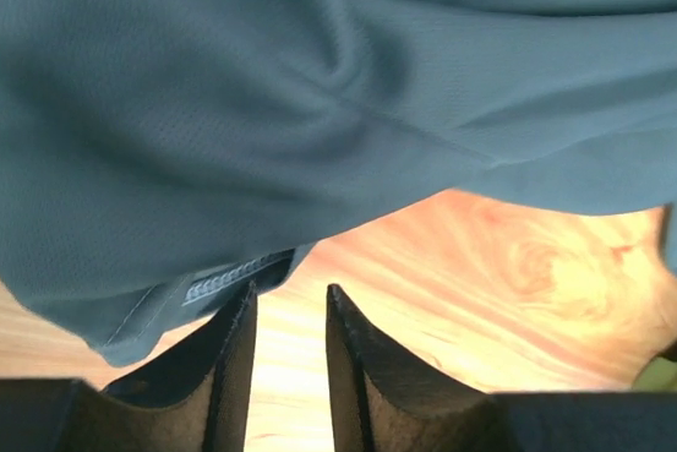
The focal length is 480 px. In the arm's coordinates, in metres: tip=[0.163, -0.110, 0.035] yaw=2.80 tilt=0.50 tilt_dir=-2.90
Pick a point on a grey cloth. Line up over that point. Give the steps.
Grey cloth: at (140, 112)
Where the gripper would land: (273, 272)
Error right in the picture ≈ -0.035 m
Error up in the picture ≈ 0.062 m
Picture right, in the arm's axes = (cos(yaw), sin(yaw)) = (cos(2.80), sin(2.80)) = (-0.942, 0.335)
Picture up, in the arm's axes = (-sin(yaw), cos(yaw)) = (-0.335, -0.942)
Move = error right × picture right + error up × picture up = -0.035 × (-0.942, 0.335) + 0.062 × (-0.335, -0.942) = (0.012, -0.070) m
Goal = tip + move = (0.163, -0.110) + (0.012, -0.070) = (0.175, -0.180) m
Length of the move = √(0.012² + (-0.070)²) = 0.071 m
Lined up already (within 0.02 m)? 0.071 ≥ 0.02, so no
